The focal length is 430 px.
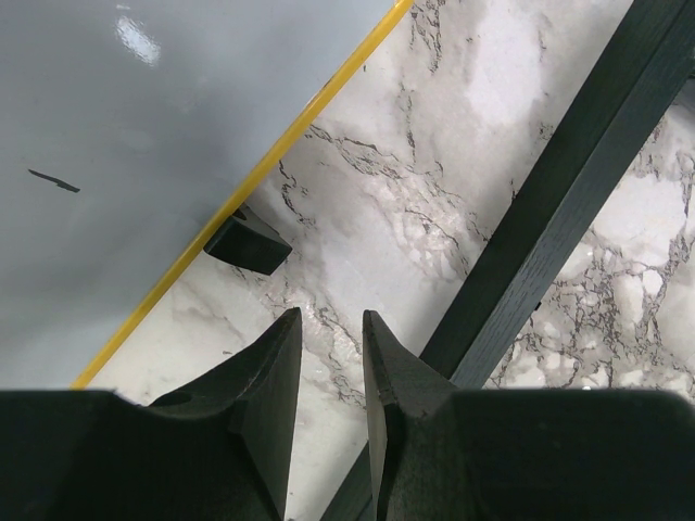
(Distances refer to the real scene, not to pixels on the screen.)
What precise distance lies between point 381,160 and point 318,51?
0.06 metres

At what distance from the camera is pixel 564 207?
156mm

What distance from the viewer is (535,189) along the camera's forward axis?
169 millimetres

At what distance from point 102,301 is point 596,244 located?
203 mm

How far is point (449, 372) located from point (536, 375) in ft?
0.24

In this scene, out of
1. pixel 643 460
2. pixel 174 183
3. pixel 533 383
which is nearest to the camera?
pixel 643 460

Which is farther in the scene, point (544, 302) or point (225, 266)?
point (544, 302)

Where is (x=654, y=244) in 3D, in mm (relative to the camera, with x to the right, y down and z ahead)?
(148, -10, 205)

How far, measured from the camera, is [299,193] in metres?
0.16

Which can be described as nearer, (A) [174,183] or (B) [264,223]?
(A) [174,183]

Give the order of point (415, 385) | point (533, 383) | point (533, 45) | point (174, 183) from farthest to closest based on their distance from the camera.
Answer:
point (533, 383) → point (533, 45) → point (174, 183) → point (415, 385)

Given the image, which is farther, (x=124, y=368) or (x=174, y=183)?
(x=124, y=368)

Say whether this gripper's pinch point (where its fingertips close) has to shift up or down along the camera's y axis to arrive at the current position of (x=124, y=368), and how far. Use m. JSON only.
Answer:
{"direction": "down", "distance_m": 0.023}

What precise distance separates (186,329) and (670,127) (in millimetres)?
222

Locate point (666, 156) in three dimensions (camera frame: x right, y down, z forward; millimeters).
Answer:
(140, -48, 187)

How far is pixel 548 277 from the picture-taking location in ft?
0.55

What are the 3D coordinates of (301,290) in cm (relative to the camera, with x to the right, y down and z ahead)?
(-2.0, 1.0, 17.5)

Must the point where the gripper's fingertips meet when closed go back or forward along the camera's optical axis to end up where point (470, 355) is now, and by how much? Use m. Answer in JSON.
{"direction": "forward", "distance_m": 0.026}

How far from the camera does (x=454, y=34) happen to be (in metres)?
0.15

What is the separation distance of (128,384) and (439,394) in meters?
0.15

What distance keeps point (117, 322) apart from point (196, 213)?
0.05 metres

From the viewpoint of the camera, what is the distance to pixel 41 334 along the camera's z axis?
0.12 meters

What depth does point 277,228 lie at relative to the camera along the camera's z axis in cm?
16.3

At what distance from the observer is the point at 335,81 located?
123 mm

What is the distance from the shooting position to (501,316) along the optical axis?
0.17 m

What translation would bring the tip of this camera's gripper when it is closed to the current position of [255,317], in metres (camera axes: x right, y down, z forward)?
(-0.033, 0.003, 0.027)

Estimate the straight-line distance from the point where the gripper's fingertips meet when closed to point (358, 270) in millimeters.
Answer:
34
